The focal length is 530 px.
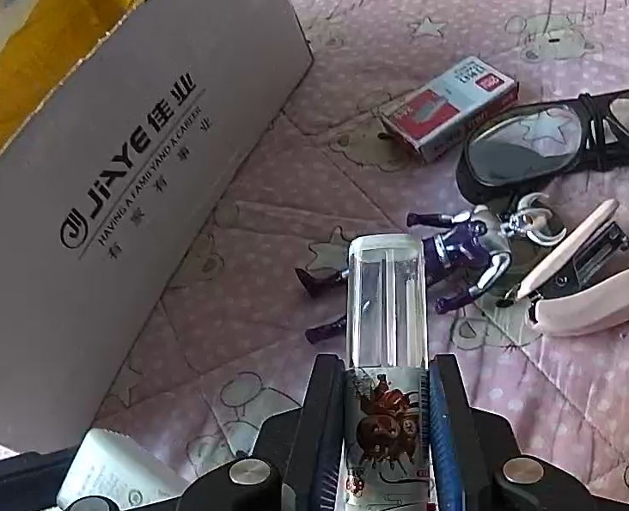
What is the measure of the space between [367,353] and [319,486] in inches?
1.68

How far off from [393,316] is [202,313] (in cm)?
16.4

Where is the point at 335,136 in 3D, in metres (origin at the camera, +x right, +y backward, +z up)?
(0.012, -0.305, 0.070)

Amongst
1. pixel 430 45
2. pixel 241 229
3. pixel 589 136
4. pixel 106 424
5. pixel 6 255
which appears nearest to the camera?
pixel 6 255

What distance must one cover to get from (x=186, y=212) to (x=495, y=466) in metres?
0.234

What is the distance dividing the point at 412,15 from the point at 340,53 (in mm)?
61

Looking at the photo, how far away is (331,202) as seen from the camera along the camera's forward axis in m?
0.277

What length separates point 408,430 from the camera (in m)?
0.110

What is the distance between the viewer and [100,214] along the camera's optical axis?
0.232 metres

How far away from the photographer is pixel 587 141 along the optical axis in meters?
0.215

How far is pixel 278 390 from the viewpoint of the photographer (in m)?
0.230

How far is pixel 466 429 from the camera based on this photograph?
9.0cm

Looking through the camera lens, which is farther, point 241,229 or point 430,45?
point 430,45

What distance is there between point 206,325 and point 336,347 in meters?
0.071

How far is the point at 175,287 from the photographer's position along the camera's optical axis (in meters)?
0.283

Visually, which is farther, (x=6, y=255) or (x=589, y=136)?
(x=589, y=136)

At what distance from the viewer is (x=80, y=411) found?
245 mm

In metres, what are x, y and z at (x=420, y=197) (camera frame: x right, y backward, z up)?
(0.053, -0.260, 0.029)

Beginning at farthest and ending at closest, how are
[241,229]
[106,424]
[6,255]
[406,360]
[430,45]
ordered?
[430,45]
[241,229]
[106,424]
[6,255]
[406,360]

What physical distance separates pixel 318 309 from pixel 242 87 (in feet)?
0.453

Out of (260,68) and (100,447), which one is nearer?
(100,447)

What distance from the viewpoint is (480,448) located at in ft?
0.277

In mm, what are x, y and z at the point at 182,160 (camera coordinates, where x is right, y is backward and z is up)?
(-70, -270, 49)
